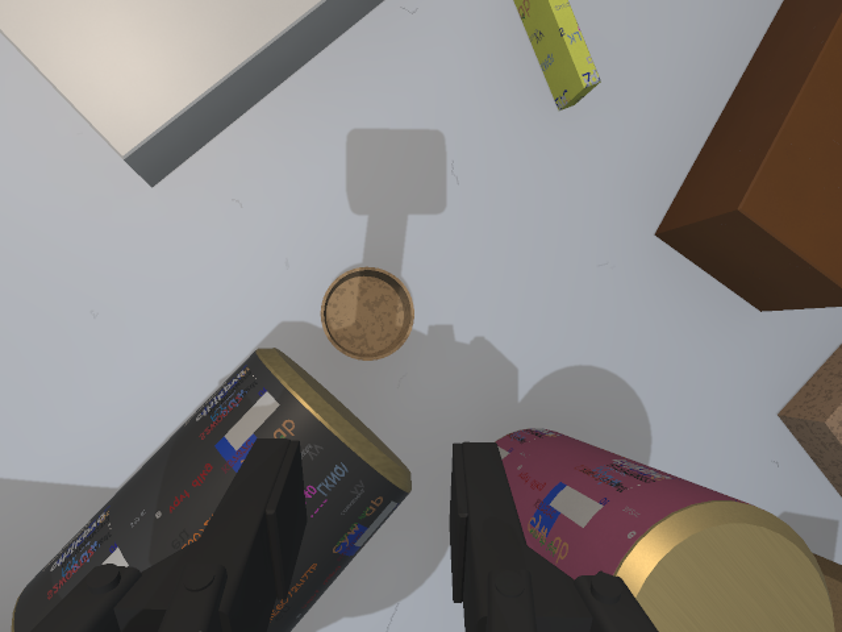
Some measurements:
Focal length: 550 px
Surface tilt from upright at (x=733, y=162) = 0 deg
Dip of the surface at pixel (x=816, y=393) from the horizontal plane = 90 deg
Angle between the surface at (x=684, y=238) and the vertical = 0 deg
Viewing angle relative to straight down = 12 deg
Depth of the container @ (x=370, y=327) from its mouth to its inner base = 0.01 metres
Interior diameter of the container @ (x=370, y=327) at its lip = 0.04 metres
